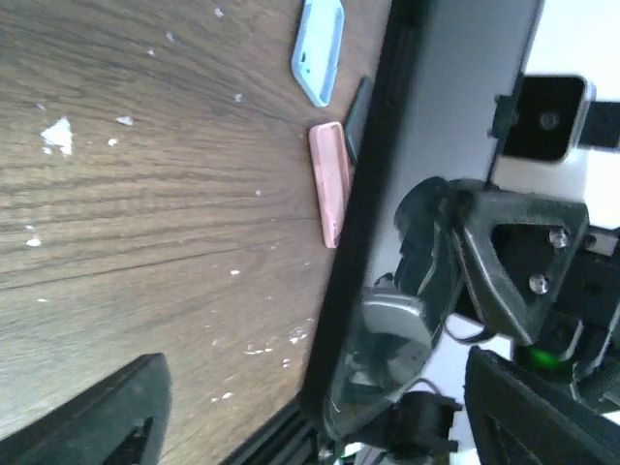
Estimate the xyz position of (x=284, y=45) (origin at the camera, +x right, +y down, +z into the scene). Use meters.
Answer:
(-0.031, -0.197, 0.391)

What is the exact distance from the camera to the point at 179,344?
0.907 ft

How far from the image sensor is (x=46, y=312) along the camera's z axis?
19.6 cm

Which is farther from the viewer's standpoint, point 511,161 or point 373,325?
point 511,161

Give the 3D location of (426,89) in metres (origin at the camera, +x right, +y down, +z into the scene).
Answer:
(0.025, -0.033, 0.085)

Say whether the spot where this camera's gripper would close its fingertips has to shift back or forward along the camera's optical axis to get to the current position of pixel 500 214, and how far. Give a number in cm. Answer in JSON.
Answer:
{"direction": "forward", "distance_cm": 3.9}

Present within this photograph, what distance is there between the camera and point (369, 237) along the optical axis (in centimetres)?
8.8

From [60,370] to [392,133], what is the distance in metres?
0.22

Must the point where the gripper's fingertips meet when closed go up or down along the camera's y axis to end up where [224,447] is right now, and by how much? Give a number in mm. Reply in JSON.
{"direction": "down", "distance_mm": 145}

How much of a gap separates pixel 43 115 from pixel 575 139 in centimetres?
26.7

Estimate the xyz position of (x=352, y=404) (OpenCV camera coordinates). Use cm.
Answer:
(1.0, 4.6, 10.4)

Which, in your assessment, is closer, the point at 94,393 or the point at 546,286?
the point at 94,393

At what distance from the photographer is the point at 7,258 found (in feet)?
0.59

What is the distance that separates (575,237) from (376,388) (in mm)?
114

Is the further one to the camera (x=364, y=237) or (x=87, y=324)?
(x=87, y=324)

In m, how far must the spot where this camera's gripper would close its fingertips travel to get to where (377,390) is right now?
0.03

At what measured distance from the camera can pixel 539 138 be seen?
0.613 feet

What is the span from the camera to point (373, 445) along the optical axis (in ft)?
1.63

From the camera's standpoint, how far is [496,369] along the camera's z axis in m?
0.08

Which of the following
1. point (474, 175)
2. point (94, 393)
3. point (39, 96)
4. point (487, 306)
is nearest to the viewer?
point (94, 393)

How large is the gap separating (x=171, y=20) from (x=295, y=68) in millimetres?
161

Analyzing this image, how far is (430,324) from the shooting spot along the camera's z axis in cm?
12.6

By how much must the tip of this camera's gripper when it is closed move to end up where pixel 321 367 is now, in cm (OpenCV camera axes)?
(0.1, -0.1, 0.2)

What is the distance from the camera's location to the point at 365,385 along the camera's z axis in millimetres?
106

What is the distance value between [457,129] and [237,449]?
33.7 centimetres

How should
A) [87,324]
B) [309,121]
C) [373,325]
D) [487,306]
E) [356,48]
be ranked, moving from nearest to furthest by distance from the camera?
[373,325]
[487,306]
[87,324]
[309,121]
[356,48]

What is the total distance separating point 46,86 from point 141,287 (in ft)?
0.41
